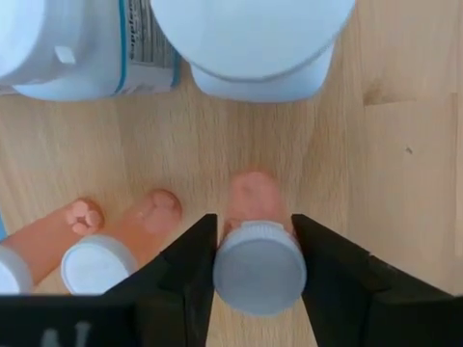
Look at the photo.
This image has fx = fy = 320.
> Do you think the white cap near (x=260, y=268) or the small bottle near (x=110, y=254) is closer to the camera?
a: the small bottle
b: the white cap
b
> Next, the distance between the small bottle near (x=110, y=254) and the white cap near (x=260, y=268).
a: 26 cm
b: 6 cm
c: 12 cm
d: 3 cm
b
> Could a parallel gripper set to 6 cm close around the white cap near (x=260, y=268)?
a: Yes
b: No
a
